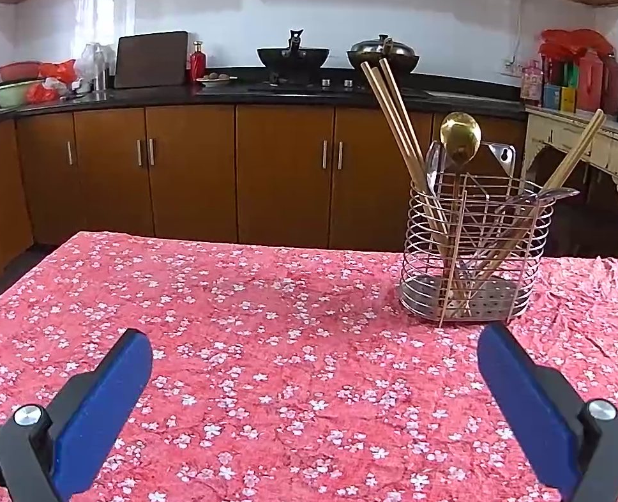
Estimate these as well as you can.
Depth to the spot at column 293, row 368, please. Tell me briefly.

Roughly 0.308 metres from the viewpoint.

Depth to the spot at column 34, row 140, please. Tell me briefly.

Roughly 1.439 metres from the viewpoint.

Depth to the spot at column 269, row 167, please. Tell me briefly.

Roughly 1.467 metres from the viewpoint.

